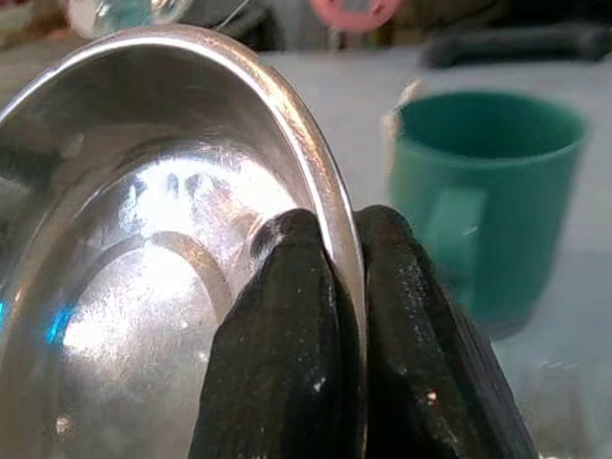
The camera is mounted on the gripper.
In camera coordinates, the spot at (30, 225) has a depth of 0.161 metres.
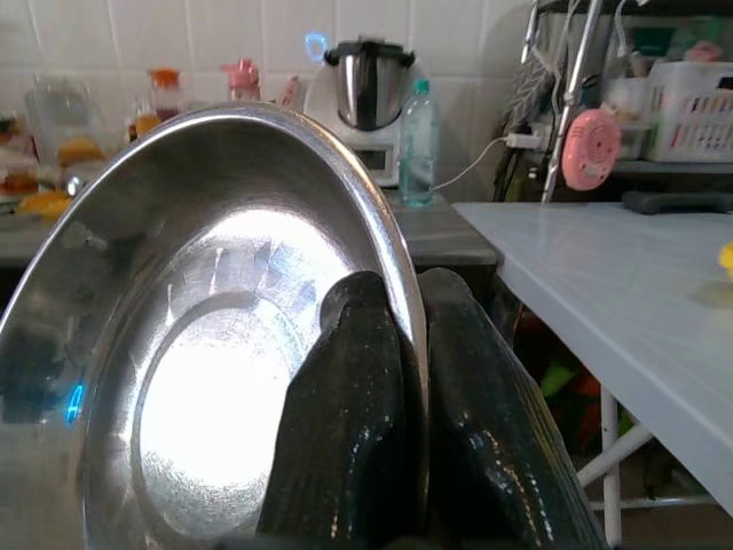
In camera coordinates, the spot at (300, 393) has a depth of 0.064 metres.
